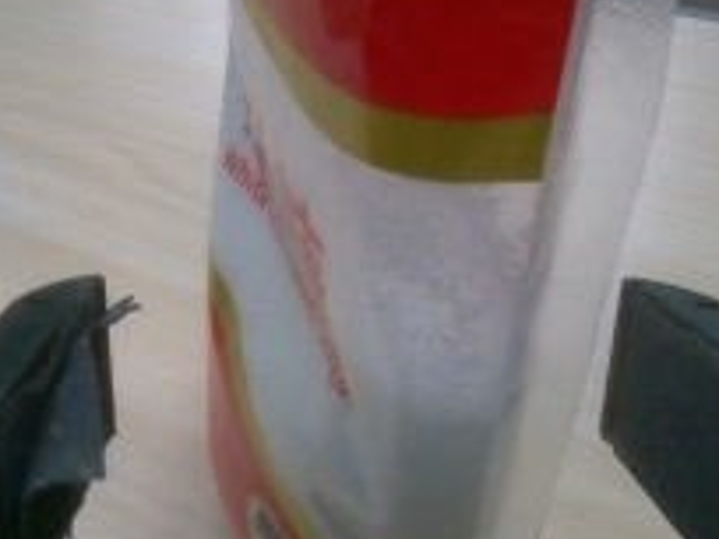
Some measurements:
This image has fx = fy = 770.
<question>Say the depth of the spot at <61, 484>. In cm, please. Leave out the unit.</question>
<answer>7.7</answer>
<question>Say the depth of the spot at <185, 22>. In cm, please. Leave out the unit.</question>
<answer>46.6</answer>
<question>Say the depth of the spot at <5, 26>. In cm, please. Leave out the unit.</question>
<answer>44.9</answer>
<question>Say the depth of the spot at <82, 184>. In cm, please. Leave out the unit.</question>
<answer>31.4</answer>
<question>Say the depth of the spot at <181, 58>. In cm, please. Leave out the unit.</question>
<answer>42.4</answer>
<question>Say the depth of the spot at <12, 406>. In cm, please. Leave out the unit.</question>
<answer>6.7</answer>
